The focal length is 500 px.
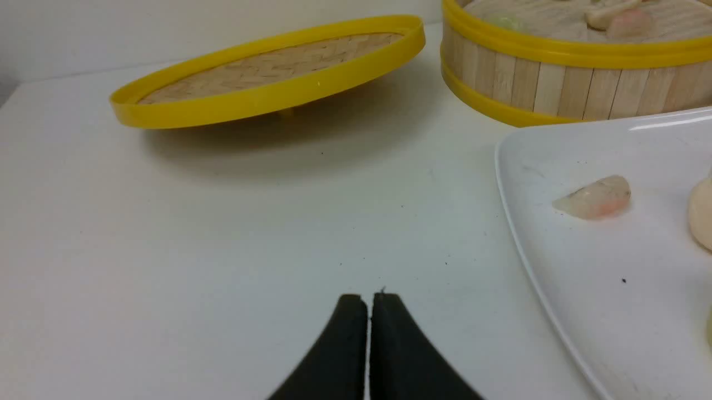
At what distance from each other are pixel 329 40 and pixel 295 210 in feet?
0.74

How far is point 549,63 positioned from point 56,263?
359 mm

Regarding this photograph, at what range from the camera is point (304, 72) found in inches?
17.41

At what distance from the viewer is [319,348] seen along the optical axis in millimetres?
89

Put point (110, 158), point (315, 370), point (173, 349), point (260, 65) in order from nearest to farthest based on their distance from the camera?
1. point (315, 370)
2. point (173, 349)
3. point (110, 158)
4. point (260, 65)

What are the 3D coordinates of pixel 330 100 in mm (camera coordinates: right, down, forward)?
(-26, -99, 466)

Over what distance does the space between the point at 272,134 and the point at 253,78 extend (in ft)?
0.22

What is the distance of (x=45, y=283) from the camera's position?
31.5cm

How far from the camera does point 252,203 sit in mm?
360

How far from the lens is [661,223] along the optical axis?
12.03 inches

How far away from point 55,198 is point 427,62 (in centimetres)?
35.4

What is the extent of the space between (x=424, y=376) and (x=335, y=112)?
0.39 m

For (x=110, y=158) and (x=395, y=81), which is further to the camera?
(x=395, y=81)

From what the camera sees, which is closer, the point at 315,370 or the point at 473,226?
the point at 315,370

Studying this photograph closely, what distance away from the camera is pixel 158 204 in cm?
36.7

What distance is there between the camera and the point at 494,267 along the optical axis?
29.6cm

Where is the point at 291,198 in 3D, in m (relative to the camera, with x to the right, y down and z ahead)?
(-0.048, -0.006, 0.361)

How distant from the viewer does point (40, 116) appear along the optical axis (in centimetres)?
48.7

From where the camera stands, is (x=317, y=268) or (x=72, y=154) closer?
(x=317, y=268)

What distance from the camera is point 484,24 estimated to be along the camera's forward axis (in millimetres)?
383

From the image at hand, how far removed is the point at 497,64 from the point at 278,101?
6.82 inches

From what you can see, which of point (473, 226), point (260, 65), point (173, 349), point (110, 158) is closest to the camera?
point (173, 349)

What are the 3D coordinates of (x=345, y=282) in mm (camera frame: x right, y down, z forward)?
(-8, 45, 296)
